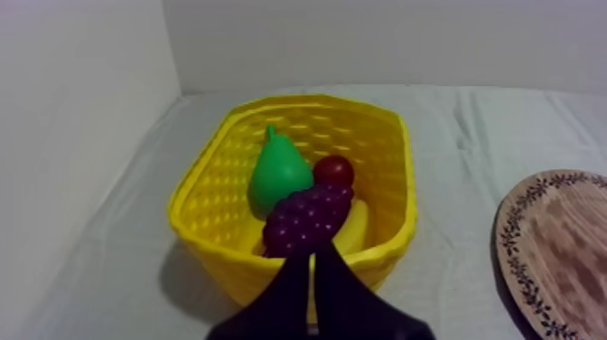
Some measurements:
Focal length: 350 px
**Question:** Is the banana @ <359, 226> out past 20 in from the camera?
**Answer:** No

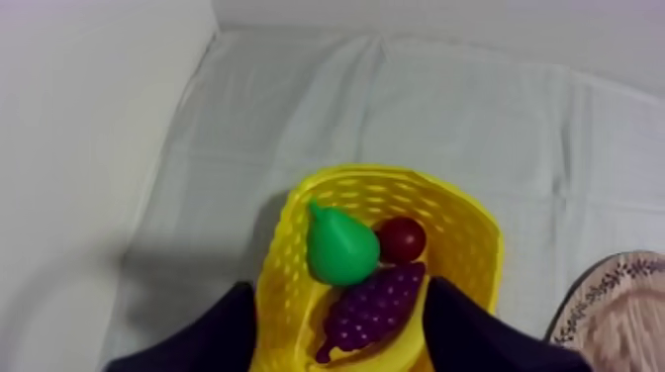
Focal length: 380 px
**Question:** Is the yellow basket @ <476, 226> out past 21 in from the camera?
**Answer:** No

